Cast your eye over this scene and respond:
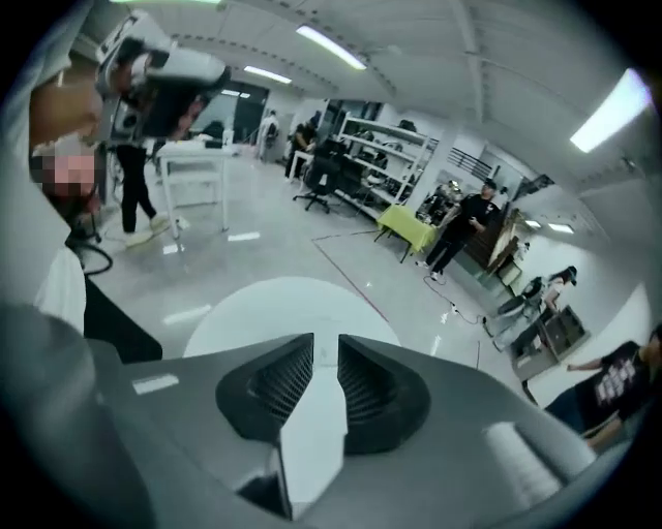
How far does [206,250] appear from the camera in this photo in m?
1.215

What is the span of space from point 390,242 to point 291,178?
8.819ft

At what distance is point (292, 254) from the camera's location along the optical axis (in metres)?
1.591

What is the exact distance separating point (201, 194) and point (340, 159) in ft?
6.993

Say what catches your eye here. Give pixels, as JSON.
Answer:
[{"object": "white table", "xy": [259, 309]}]

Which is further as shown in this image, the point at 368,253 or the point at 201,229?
the point at 368,253

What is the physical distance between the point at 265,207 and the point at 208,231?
3.235 ft

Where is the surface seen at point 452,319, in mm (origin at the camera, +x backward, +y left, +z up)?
(-1670, -1621, -765)

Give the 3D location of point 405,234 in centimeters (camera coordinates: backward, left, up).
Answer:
(-206.2, -108.9, 38.8)

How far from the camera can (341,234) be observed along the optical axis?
90.40 inches

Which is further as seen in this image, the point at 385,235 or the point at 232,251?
the point at 385,235

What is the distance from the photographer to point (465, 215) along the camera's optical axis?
1.777 m

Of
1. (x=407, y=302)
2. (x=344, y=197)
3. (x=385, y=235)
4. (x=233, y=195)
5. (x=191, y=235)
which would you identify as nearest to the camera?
(x=191, y=235)

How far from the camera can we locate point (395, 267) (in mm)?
2137

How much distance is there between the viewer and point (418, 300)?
173.8 cm

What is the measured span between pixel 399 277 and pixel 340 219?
4.642ft

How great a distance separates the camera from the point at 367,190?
2906 mm

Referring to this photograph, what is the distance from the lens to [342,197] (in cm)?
369.6
